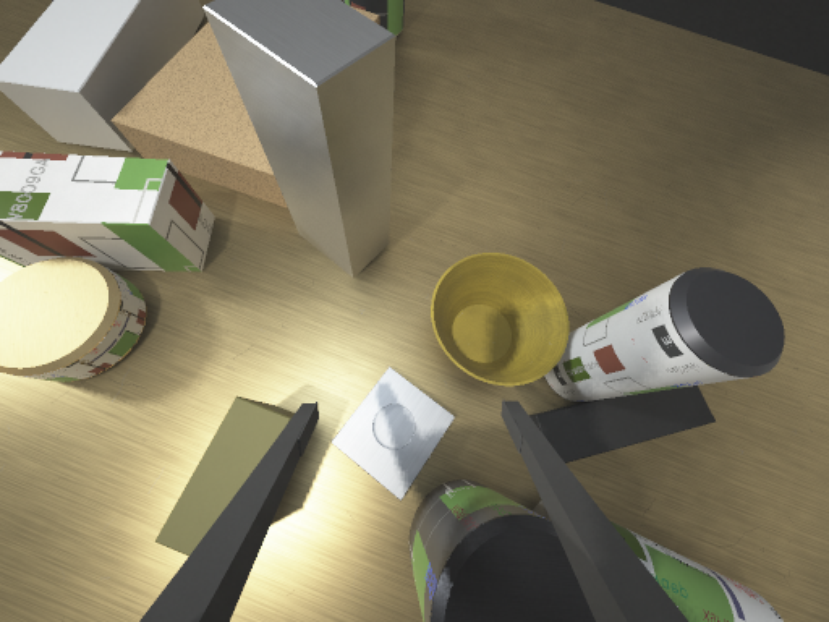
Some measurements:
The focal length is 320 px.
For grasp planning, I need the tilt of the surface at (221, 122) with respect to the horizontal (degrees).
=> around 0°
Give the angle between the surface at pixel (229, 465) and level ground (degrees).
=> around 0°
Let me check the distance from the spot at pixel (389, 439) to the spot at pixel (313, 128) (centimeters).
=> around 19.6cm
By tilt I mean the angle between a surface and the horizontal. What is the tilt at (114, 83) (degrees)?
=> around 90°
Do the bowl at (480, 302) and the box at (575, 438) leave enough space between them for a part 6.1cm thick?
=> no
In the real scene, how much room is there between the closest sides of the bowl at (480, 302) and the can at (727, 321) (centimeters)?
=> around 0.4cm
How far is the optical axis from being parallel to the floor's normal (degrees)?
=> around 21°
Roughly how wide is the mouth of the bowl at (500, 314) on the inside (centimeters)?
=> around 9.6cm
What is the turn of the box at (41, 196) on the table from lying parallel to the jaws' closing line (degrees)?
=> around 1°
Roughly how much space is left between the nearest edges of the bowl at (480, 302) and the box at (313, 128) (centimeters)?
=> around 6.5cm
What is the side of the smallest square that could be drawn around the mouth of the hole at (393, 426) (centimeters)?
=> around 3.1cm
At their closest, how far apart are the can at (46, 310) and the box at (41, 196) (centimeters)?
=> around 0.5cm
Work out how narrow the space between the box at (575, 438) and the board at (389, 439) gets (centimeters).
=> around 5.7cm
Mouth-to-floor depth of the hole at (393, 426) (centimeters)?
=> around 0.3cm
